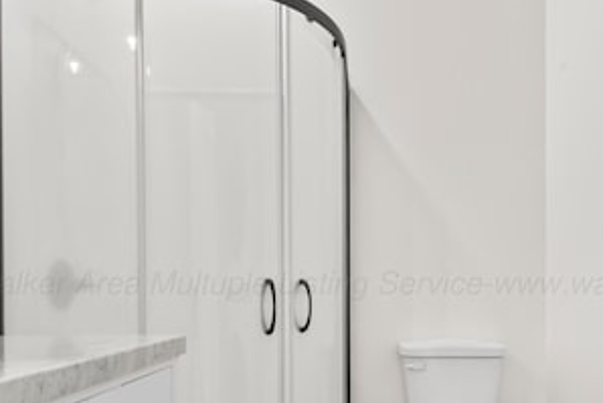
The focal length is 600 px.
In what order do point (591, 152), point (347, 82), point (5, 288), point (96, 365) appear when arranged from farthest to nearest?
point (347, 82) → point (591, 152) → point (5, 288) → point (96, 365)

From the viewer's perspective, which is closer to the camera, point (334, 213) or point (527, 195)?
point (334, 213)

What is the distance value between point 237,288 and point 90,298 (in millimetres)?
375

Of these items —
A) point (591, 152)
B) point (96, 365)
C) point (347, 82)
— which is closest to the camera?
point (96, 365)

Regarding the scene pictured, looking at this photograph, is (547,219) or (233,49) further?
(547,219)

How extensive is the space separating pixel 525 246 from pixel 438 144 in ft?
1.76

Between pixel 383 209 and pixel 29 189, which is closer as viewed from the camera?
pixel 29 189

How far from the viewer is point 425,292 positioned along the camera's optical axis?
232 centimetres

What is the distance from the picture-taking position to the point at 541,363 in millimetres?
2261

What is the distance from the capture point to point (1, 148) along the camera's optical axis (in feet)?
5.49

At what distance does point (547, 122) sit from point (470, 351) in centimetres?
97

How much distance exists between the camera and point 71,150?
5.55ft

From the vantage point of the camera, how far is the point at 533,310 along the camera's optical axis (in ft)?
7.52

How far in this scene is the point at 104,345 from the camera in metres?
1.04

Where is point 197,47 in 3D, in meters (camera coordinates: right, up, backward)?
(-0.27, 0.41, -1.77)

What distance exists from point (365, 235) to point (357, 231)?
0.04 m

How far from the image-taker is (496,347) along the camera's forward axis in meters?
2.10

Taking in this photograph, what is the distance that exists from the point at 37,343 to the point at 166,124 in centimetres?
76

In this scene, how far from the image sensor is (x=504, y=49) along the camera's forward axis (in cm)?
244

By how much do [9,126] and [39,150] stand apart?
90mm

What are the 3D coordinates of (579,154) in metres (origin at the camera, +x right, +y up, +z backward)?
(0.97, 0.16, -2.03)

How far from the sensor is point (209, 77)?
1.77 meters

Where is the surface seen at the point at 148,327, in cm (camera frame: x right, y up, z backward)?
(-40, -34, -164)
